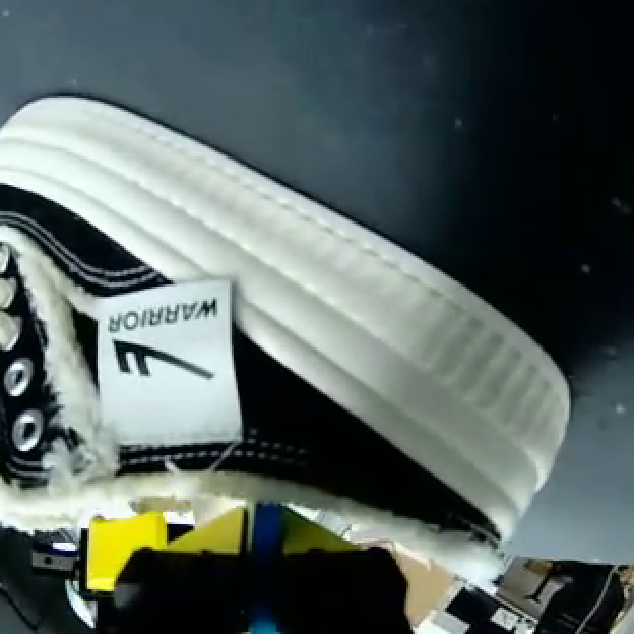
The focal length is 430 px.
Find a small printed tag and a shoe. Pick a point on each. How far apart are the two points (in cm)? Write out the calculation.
Small printed tag: at (167, 372), depth ≈ 9.1 cm
Shoe: at (393, 409), depth ≈ 8.0 cm
Difference across the image ≈ 4.7 cm
Depth difference = 9.1 − 8.0 = 1.1 cm
Straight-line distance = √(difference across the image² + depth difference²) = √(4.7² + 1.1²) = 4.8 cm
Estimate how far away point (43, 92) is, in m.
0.13
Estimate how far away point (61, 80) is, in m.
0.11
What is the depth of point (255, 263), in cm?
9.3
